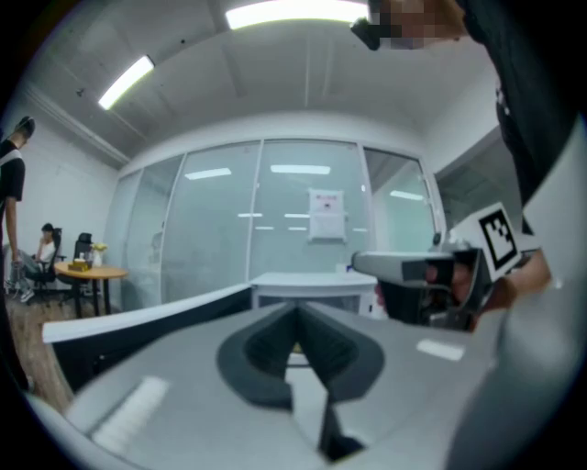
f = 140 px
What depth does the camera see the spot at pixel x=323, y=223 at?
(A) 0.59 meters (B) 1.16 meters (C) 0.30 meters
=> (B) 1.16 meters
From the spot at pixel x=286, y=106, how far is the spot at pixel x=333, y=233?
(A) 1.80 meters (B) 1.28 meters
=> (A) 1.80 meters
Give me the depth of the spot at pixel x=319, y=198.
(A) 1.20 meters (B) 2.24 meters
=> (A) 1.20 meters
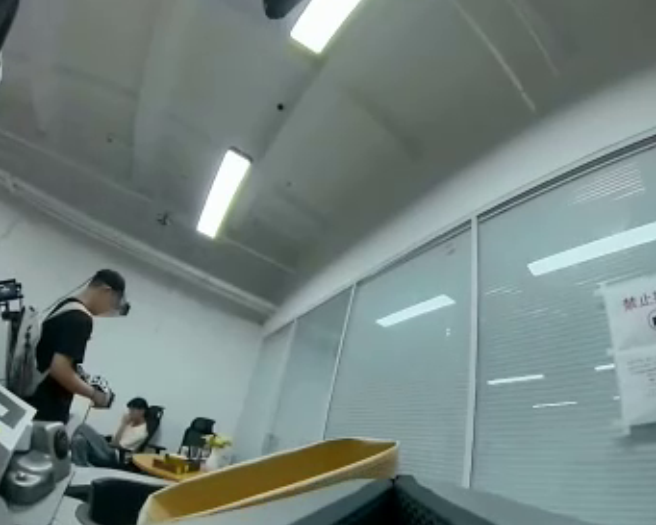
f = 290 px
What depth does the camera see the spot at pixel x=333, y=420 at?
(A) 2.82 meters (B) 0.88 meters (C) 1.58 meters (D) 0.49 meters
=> (C) 1.58 meters
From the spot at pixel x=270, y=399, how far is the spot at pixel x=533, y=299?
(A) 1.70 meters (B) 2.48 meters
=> (B) 2.48 meters
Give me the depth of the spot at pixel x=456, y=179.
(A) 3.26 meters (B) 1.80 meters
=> (B) 1.80 meters
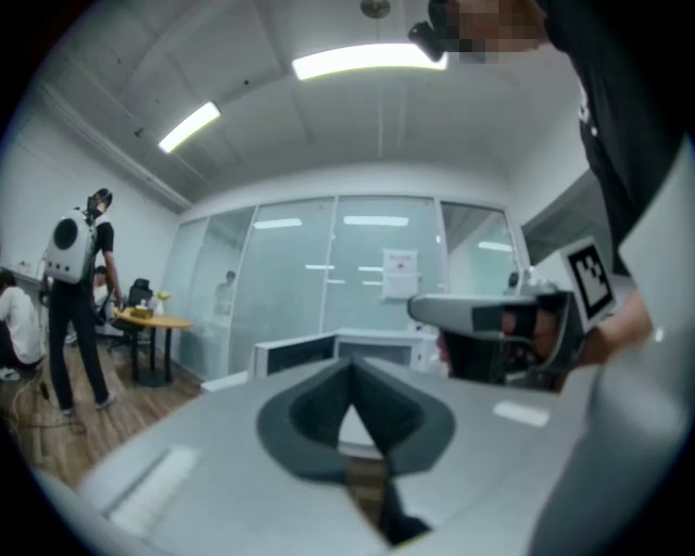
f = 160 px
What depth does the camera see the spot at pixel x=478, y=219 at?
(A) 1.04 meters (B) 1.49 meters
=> (B) 1.49 meters
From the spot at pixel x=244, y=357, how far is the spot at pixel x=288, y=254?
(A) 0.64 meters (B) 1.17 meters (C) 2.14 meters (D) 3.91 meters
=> (B) 1.17 meters
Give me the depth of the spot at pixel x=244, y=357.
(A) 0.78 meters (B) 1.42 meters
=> (B) 1.42 meters
